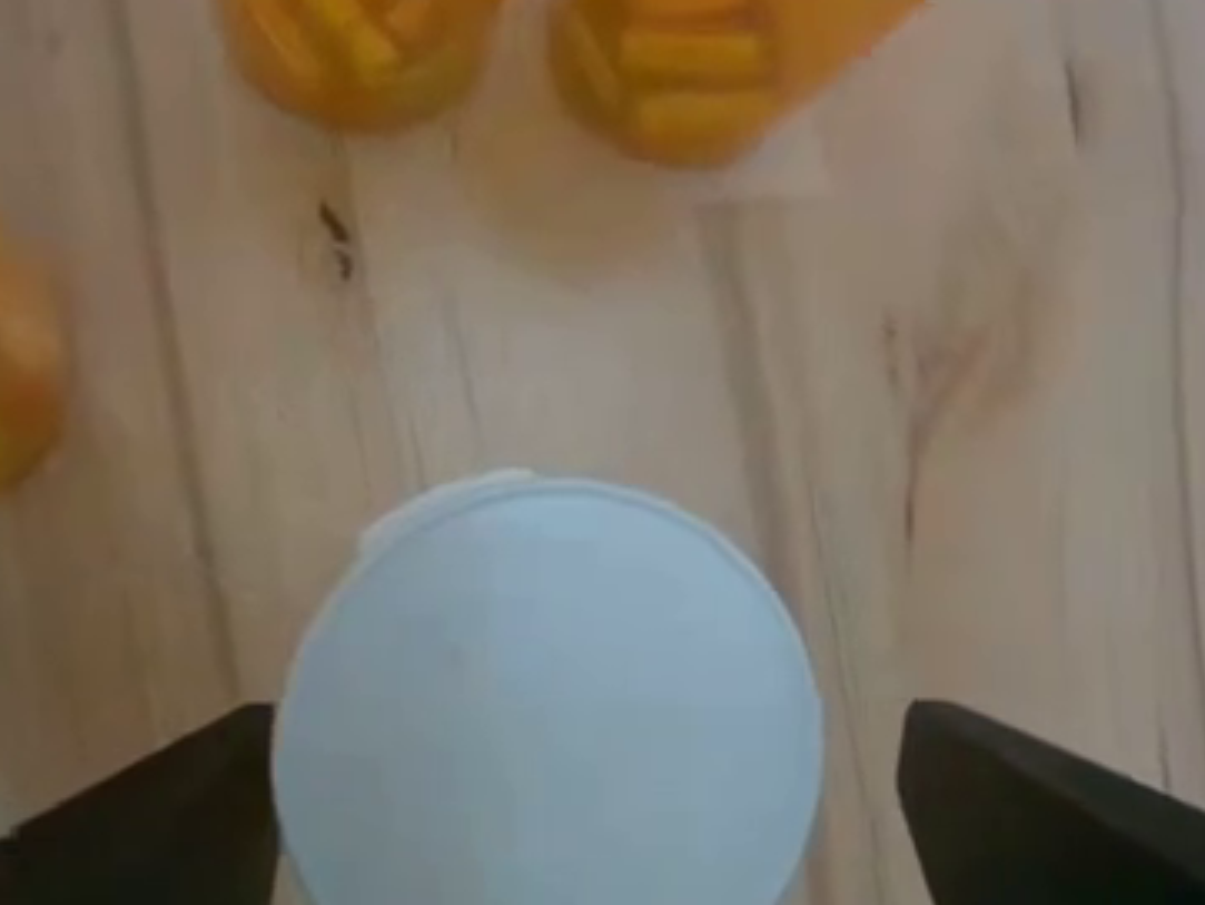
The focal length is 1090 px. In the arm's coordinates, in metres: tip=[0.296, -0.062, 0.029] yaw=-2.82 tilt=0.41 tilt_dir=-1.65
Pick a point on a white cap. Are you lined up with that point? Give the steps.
White cap: at (552, 722)
Going straight down, the gripper lands at: (597, 739)
Offset right in the picture ≈ -0.011 m
Offset up in the picture ≈ 0.006 m
Picture right, in the arm's axes = (cos(yaw), sin(yaw)) = (cos(-2.82), sin(-2.82)) = (-0.949, -0.316)
Picture up, in the arm's axes = (-sin(yaw), cos(yaw)) = (0.316, -0.949)
Move = offset right × picture right + offset up × picture up = -0.011 × (-0.949, -0.316) + 0.006 × (0.316, -0.949) = (0.012, -0.002) m
Goal = tip + move = (0.296, -0.062) + (0.012, -0.002) = (0.308, -0.064) m
Distance to move = √(0.012² + (-0.002)²) = 0.012 m
Lined up (within 0.02 m)? 0.012 < 0.02, so yes
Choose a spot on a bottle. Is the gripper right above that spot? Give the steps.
Bottle: at (352, 21)
Going straight down, the gripper lands at: (597, 739)
Offset right in the picture ≈ -0.024 m
Offset up in the picture ≈ 0.087 m
Picture right, in the arm's axes = (cos(yaw), sin(yaw)) = (cos(-2.82), sin(-2.82)) = (-0.949, -0.316)
Picture up, in the arm's axes = (-sin(yaw), cos(yaw)) = (0.316, -0.949)
Move = offset right × picture right + offset up × picture up = -0.024 × (-0.949, -0.316) + 0.087 × (0.316, -0.949) = (0.050, -0.075) m
Goal = tip + move = (0.296, -0.062) + (0.050, -0.075) = (0.346, -0.137) m
Distance to move = √(0.050² + (-0.075)²) = 0.090 m
Lined up (within 0.02 m)? 0.090 ≥ 0.02, so no
